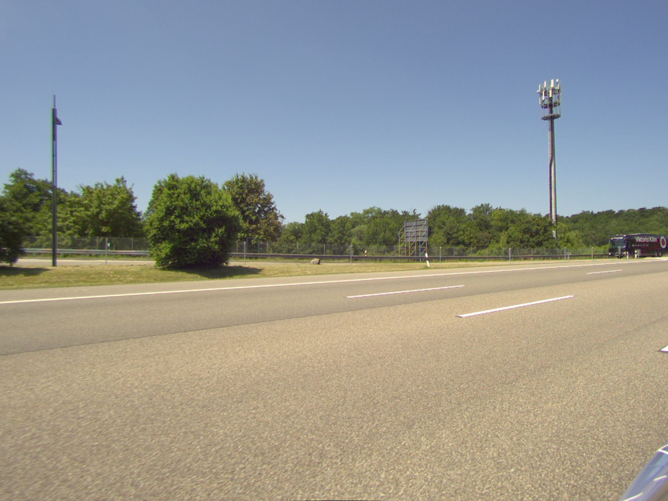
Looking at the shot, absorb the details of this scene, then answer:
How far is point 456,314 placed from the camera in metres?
8.92

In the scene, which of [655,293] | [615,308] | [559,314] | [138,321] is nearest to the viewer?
[138,321]

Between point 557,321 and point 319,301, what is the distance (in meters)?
5.47

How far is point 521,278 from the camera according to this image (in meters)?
18.4

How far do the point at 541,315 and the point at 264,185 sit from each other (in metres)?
39.1

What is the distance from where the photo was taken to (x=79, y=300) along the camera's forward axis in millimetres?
10482

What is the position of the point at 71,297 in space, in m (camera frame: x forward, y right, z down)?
(11.09, -6.98, 1.19)

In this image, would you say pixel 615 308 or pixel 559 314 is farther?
pixel 615 308

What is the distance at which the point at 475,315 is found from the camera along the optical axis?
877 centimetres

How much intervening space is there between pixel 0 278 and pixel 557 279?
77.6 feet

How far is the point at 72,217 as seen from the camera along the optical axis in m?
40.6

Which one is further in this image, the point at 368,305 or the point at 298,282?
the point at 298,282

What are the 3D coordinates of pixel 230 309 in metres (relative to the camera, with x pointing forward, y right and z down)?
(9.32, -2.32, 1.27)

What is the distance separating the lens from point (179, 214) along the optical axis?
23.4 m

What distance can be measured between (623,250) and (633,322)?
6365 cm

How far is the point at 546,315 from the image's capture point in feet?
28.9

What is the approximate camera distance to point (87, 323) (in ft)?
24.6

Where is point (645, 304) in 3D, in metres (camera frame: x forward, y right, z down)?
(10.69, 8.09, 1.34)

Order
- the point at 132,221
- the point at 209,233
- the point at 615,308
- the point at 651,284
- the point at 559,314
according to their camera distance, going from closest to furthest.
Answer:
the point at 559,314 < the point at 615,308 < the point at 651,284 < the point at 209,233 < the point at 132,221

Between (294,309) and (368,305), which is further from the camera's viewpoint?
(368,305)

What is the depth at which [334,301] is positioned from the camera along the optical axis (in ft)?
35.7

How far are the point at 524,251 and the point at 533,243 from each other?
1.89m

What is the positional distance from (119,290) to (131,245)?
26716mm
